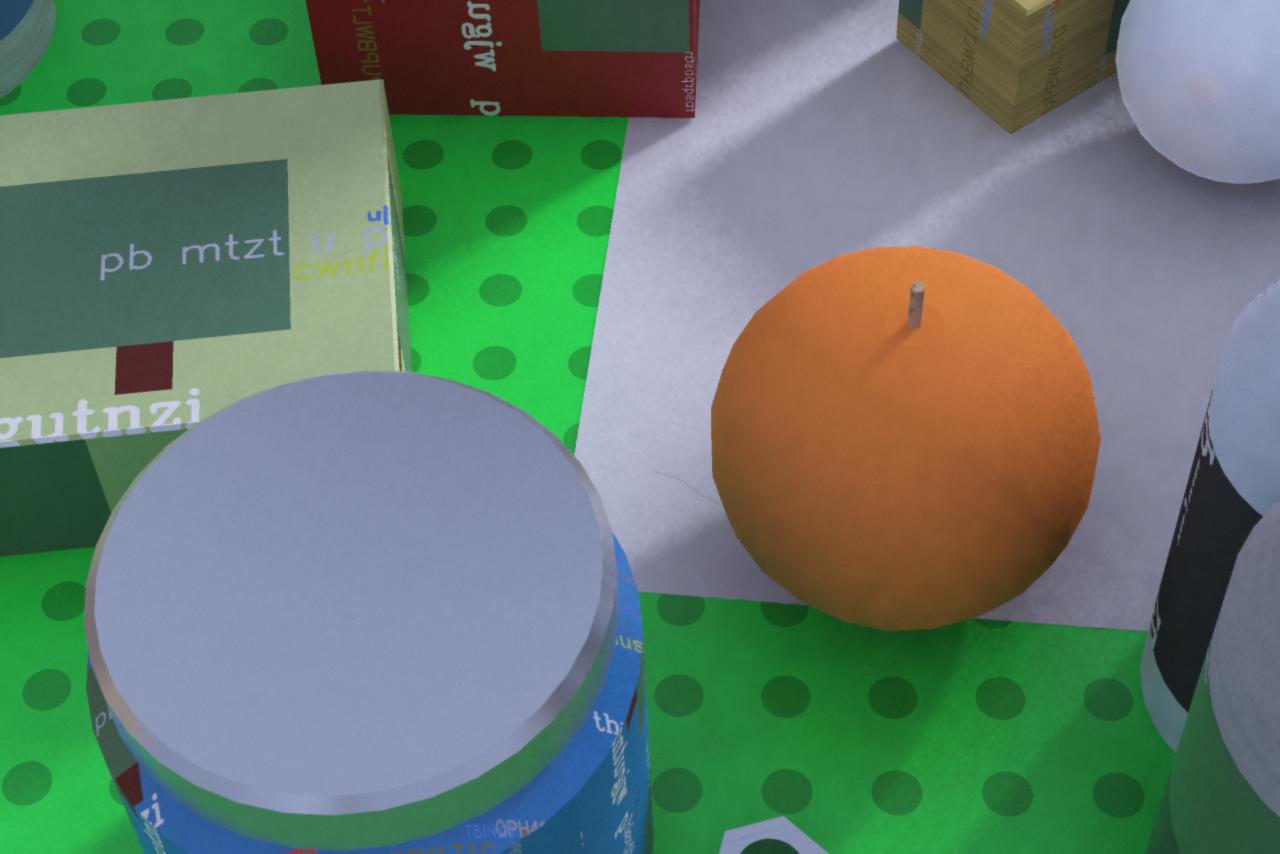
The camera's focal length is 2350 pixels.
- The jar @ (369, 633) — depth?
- 35.2 centimeters
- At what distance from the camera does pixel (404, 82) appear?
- 54.4 centimeters
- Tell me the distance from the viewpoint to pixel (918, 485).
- 41.3 centimeters
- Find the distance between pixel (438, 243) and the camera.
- 52.8 centimeters
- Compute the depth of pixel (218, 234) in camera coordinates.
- 48.2 centimeters
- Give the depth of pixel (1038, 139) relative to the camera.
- 54.2 centimeters
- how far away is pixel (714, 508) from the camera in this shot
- 48.2 centimeters
